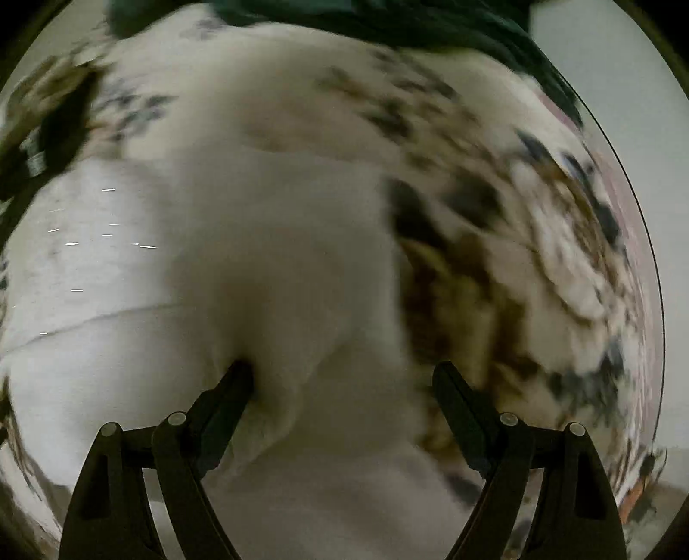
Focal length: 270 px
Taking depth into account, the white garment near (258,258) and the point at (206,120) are 10.6 centimetres apart.
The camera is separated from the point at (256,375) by 10.7 centimetres.
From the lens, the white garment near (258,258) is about 11.6 centimetres away.
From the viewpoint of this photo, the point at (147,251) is 10.4 centimetres away.
